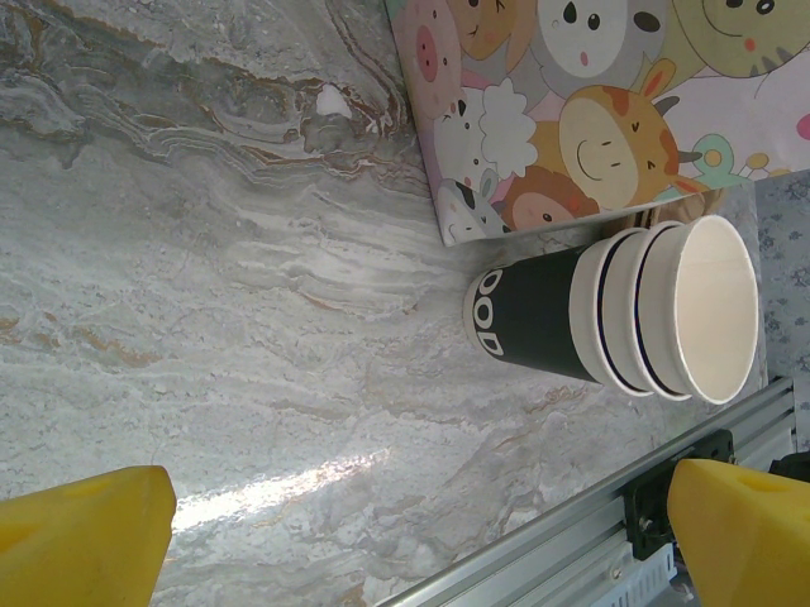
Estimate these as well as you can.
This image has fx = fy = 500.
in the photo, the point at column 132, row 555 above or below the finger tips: below
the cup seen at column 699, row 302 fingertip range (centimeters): 21
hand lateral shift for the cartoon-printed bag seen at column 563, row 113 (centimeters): 6 right
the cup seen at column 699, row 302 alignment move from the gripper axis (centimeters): 14 right, then 3 down
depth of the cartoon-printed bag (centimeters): 21
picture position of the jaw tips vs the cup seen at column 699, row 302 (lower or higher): lower
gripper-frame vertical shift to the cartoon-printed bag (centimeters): 5 up
